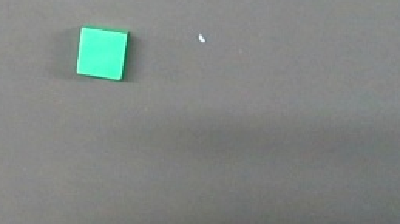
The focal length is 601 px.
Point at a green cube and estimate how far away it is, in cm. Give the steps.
Location: (102, 53)
Opposite edges: (99, 78), (105, 28)
Span in pixels = √((105 - 99)² + (78 - 28)²) = 50 px
Physical span ≈ 3.8 cm
Distance = focal length × physical span / span in pixels = 601 × 3.8 / 50 = 45.7 cm
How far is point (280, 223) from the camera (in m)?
0.531
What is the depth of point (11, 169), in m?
0.522
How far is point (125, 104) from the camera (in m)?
0.504
